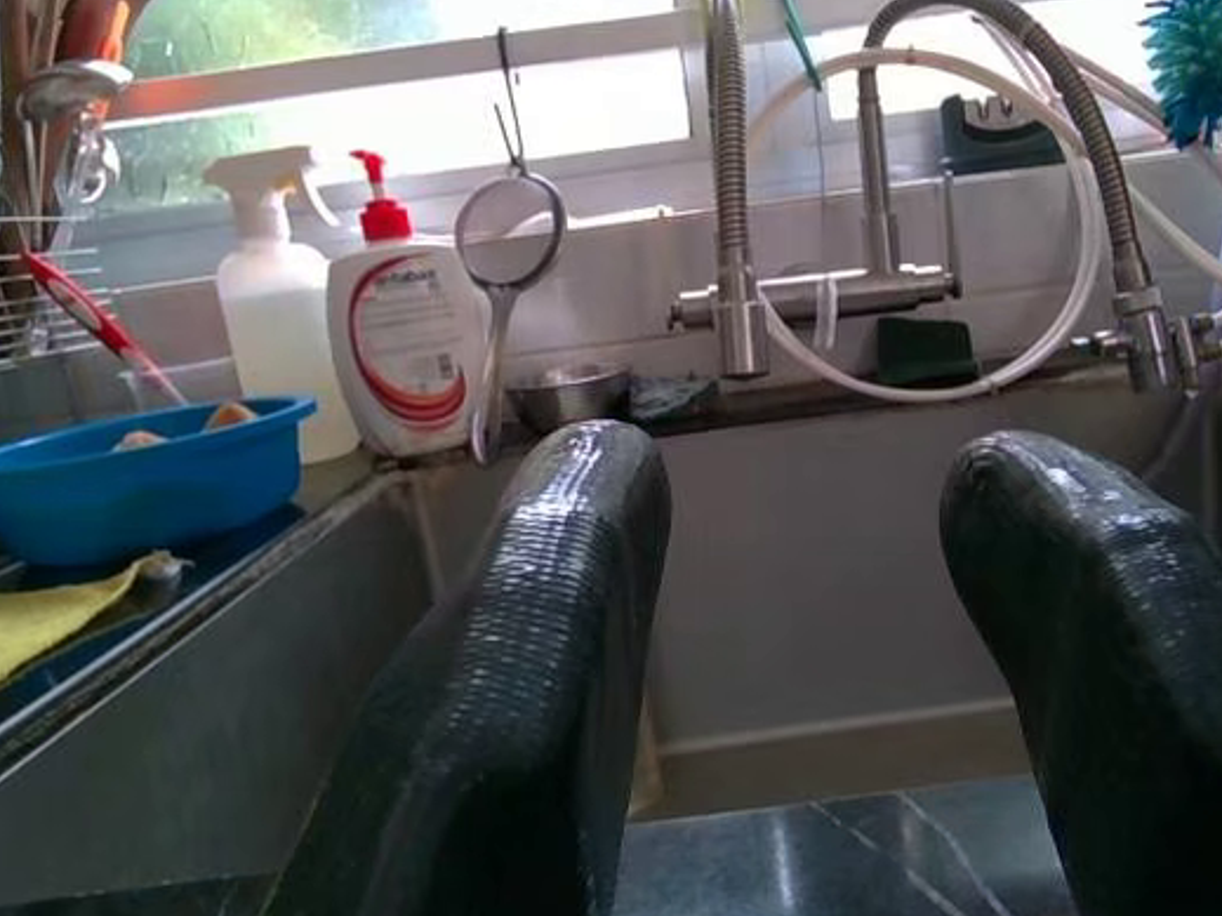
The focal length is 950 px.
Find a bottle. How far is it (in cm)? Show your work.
Pixel: (271, 279)
Opposite edges: (224, 313), (325, 302)
Span in pixels = sqrt((325 - 224)^2 + (313 - 302)^2) = 102 px
True span: about 6.6 cm
Distance from the camera = focal length * true span / span in pixels = 950 * 6.6 / 102 = 61.5 cm
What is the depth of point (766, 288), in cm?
59.5
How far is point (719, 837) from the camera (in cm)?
17.0
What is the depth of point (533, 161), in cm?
66.5
